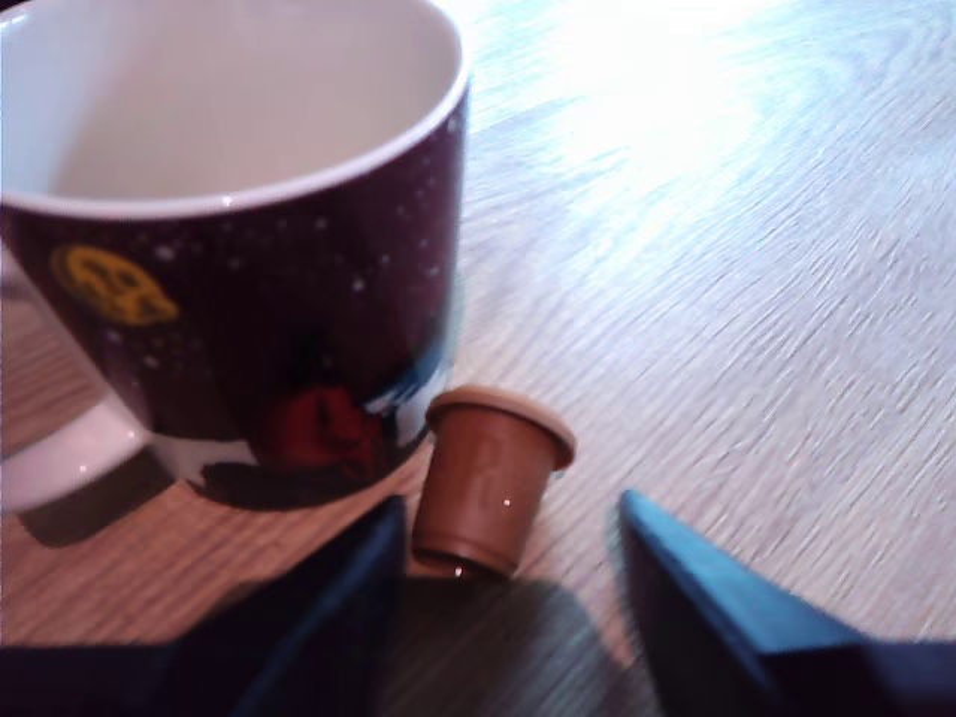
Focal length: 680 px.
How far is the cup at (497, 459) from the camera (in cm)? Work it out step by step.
Real span ≈ 2.9 cm
Endpoints: (483, 574), (506, 392)
Span in the image = sqrt((506 - 483)^2 + (574 - 392)^2) = 183 px
Distance = focal length * real span / span in the image = 680 * 2.9 / 183 = 10.8 cm
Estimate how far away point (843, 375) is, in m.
0.170
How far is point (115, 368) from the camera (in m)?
0.101
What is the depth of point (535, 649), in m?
0.124
